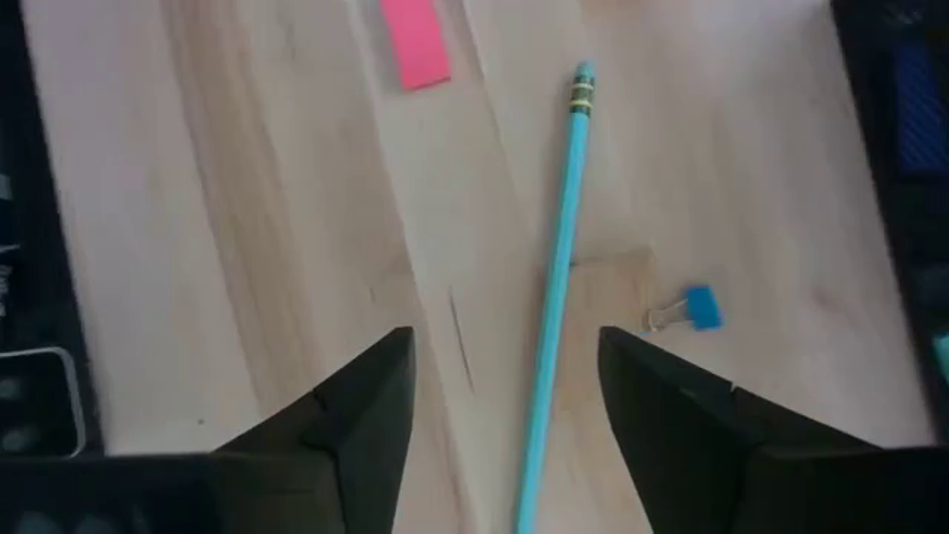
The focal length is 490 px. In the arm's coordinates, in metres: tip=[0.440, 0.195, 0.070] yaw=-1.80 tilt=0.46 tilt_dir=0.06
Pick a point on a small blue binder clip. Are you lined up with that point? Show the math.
Small blue binder clip: pixel (694, 309)
Spot straight below the gripper: (529, 332)
Error right in the image: about 0.059 m
Error up in the image: about 0.009 m
Image right, in the arm's axes = (cos(yaw), sin(yaw)) = (cos(-1.80), sin(-1.80)) = (-0.227, -0.974)
Image up, in the arm's axes = (-sin(yaw), cos(yaw)) = (0.974, -0.227)
Move = error right * image right + error up * image up = 0.059 * (-0.227, -0.974) + 0.009 * (0.974, -0.227) = (-0.005, -0.060) m
New position = tip + move = (0.440, 0.195) + (-0.005, -0.060) = (0.435, 0.135) m
Length of the move = sqrt((-0.005)^2 + (-0.060)^2) = 0.060 m
Lined up (within 0.02 m)? 0.060 >= 0.02, so no
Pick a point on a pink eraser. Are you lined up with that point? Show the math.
Pink eraser: pixel (412, 42)
Spot straight below the gripper: (529, 332)
Error right in the image: about -0.045 m
Error up in the image: about 0.116 m
Image right, in the arm's axes = (cos(yaw), sin(yaw)) = (cos(-1.80), sin(-1.80)) = (-0.227, -0.974)
Image up, in the arm's axes = (-sin(yaw), cos(yaw)) = (0.974, -0.227)
Move = error right * image right + error up * image up = -0.045 * (-0.227, -0.974) + 0.116 * (0.974, -0.227) = (0.123, 0.017) m
New position = tip + move = (0.440, 0.195) + (0.123, 0.017) = (0.563, 0.212) m
Length of the move = sqrt(0.123^2 + 0.017^2) = 0.124 m
Lined up (within 0.02 m)? 0.124 >= 0.02, so no
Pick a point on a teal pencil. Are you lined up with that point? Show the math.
Teal pencil: pixel (553, 282)
Spot straight below the gripper: (529, 332)
Error right in the image: about 0.009 m
Error up in the image: about 0.019 m
Image right, in the arm's axes = (cos(yaw), sin(yaw)) = (cos(-1.80), sin(-1.80)) = (-0.227, -0.974)
Image up, in the arm's axes = (-sin(yaw), cos(yaw)) = (0.974, -0.227)
Move = error right * image right + error up * image up = 0.009 * (-0.227, -0.974) + 0.019 * (0.974, -0.227) = (0.016, -0.013) m
New position = tip + move = (0.440, 0.195) + (0.016, -0.013) = (0.456, 0.182) m
Length of the move = sqrt(0.016^2 + (-0.013)^2) = 0.021 m
Lined up (within 0.02 m)? 0.021 >= 0.02, so no
